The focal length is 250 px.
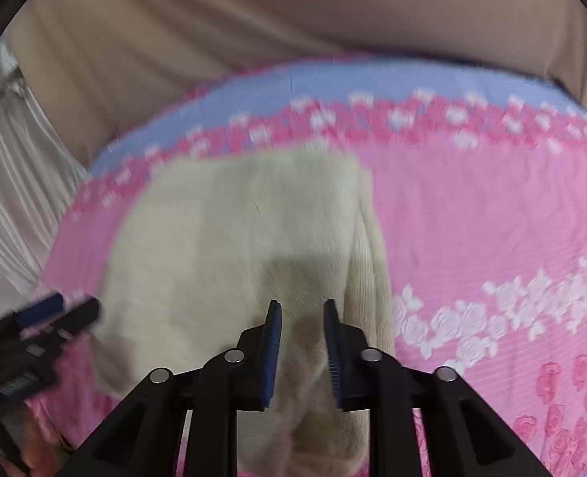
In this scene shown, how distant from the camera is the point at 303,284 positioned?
16.1 centimetres

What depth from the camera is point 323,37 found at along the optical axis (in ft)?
1.31

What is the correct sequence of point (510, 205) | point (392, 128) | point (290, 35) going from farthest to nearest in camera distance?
point (290, 35) > point (392, 128) > point (510, 205)

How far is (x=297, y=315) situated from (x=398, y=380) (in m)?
0.10

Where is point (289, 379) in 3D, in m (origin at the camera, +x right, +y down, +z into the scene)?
(-0.003, 0.085, 0.133)

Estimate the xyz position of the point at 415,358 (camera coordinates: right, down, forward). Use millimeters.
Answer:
(83, 82, 140)

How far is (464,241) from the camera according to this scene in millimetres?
170

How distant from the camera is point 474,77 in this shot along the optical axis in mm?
288

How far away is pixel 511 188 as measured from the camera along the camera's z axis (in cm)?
18.5

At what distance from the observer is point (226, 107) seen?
394 millimetres

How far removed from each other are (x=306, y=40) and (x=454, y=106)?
1.124ft

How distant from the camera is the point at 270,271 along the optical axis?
173 millimetres

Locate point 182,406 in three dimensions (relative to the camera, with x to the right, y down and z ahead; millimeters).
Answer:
(-38, 56, 63)

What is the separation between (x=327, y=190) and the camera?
0.612ft

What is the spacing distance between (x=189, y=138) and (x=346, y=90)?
0.27 meters

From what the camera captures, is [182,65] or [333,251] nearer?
[333,251]

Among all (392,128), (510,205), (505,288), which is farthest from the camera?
(392,128)

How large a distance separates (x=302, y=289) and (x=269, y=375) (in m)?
0.09

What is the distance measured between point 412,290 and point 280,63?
55.7cm

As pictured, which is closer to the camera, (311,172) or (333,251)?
(333,251)

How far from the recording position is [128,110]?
0.51 meters

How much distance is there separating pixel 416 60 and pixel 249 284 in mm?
523

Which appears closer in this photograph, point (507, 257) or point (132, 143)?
point (507, 257)
